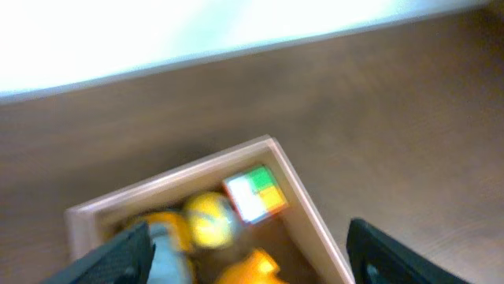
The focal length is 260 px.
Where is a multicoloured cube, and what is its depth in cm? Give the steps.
Pixel: (254, 192)
Opposite edges: (245, 173), (267, 216)
Apparent size = √((267 − 245)² + (216 − 173)²) = 48 px
Real size ≈ 5.4 cm
Depth = focal length × real size ÷ apparent size = 260 × 5.4 ÷ 48 = 29.2 cm
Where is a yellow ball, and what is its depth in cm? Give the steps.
Pixel: (213, 222)
Opposite edges: (204, 193), (220, 247)
Apparent size = √((220 − 204)² + (247 − 193)²) = 56 px
Real size ≈ 5.8 cm
Depth = focal length × real size ÷ apparent size = 260 × 5.8 ÷ 56 = 26.9 cm
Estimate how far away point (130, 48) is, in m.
0.385
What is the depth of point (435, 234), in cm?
33.7
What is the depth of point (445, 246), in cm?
33.1
